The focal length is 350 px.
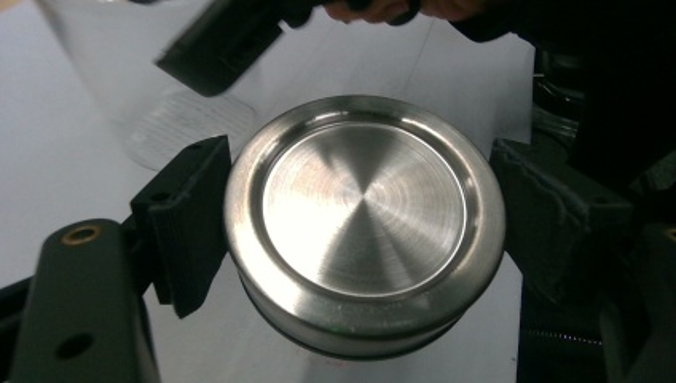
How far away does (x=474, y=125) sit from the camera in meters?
0.285

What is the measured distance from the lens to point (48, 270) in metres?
0.060

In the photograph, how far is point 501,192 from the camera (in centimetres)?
8.8

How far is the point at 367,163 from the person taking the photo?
92 millimetres

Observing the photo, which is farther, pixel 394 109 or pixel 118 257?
pixel 394 109

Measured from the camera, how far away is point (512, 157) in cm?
9.3

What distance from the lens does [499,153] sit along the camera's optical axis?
9.7 cm

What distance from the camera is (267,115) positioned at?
277 millimetres

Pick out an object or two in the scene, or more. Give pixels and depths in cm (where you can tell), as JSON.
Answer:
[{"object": "jar", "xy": [136, 88]}, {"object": "round steel lid", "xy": [362, 219], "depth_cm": 8.3}]

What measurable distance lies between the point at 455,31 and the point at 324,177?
0.348m

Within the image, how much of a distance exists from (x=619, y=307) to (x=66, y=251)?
0.107m

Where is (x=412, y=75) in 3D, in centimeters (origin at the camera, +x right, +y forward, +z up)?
(6.8, 31.7, 10.6)

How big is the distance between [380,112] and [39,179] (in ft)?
0.833

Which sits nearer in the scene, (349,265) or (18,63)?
(349,265)

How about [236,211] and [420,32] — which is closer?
[236,211]

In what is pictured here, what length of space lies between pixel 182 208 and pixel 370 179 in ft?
0.147

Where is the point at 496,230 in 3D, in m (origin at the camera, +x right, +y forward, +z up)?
(0.037, 0.082, -0.009)

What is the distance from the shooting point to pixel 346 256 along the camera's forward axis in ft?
0.256
